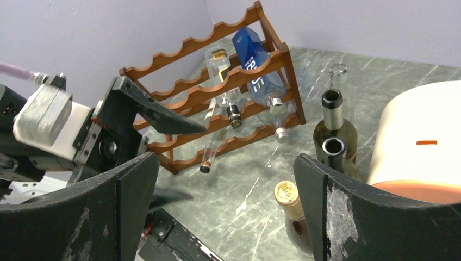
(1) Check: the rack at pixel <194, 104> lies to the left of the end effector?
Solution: yep
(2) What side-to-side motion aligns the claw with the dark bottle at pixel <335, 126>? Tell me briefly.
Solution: Estimate: 16.6 cm right.
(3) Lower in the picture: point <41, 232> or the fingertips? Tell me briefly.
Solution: Point <41, 232> is lower in the picture.
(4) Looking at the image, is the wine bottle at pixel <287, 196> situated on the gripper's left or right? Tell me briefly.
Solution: Right for the wine bottle at pixel <287, 196>.
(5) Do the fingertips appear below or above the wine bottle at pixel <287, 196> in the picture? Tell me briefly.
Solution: In the picture, the fingertips are above the wine bottle at pixel <287, 196>.
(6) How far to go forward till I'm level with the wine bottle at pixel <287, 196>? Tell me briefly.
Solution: Still 2.6 cm.
